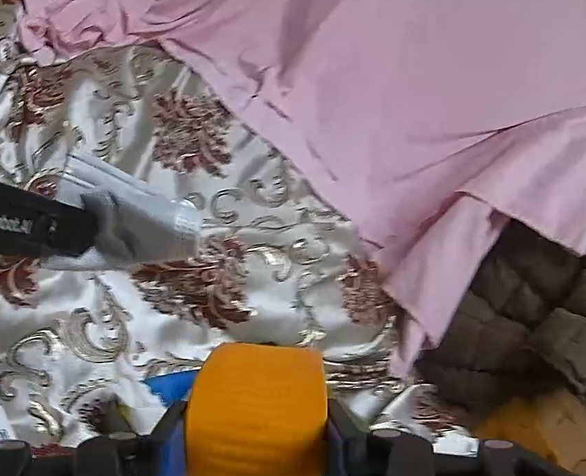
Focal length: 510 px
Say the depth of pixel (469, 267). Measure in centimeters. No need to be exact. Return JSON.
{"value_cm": 84}

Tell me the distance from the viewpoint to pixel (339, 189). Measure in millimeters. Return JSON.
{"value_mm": 930}

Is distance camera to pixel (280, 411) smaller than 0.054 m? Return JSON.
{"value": false}

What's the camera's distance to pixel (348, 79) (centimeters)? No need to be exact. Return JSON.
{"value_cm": 105}

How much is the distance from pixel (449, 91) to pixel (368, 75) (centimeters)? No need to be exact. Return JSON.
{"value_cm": 19}

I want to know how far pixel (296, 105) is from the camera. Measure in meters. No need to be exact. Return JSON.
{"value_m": 1.00}

